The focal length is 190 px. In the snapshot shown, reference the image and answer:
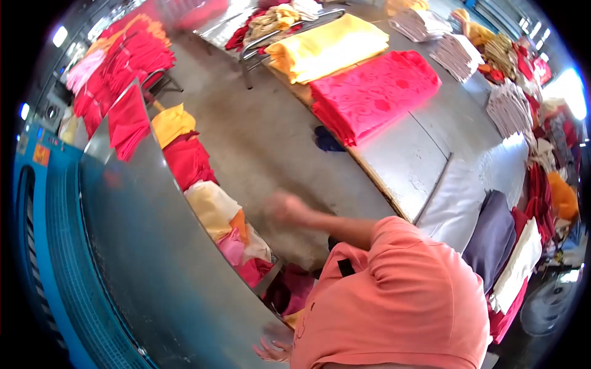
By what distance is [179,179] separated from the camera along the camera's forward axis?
0.99 meters

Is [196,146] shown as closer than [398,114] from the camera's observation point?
No

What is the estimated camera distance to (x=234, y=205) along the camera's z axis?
3.605 ft

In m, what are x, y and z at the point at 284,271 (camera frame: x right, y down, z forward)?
(-0.117, 0.524, 1.108)

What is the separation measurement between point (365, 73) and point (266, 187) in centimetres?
101.5

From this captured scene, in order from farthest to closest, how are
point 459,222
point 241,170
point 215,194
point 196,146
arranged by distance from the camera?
point 241,170
point 196,146
point 215,194
point 459,222

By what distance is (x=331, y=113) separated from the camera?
670mm

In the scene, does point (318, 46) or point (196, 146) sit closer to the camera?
point (318, 46)

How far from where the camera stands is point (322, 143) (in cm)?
140.9

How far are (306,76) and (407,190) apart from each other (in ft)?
2.03

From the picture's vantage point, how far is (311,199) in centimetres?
135.3

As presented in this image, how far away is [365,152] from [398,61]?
1.968 ft

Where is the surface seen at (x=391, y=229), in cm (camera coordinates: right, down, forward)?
(15.0, 7.0, 29.3)

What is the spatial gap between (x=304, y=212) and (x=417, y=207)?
487mm

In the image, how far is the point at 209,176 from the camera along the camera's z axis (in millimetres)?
1121

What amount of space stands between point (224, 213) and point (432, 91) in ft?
4.30

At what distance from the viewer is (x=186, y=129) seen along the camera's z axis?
1168 millimetres

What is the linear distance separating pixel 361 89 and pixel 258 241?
101.1 centimetres

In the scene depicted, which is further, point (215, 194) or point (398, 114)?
point (215, 194)

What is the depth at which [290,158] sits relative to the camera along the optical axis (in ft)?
4.59

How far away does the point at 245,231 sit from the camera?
3.614 feet

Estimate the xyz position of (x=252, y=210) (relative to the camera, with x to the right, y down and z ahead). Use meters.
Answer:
(-0.383, 0.165, 1.373)

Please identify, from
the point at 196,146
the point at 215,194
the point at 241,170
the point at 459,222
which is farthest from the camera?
the point at 241,170
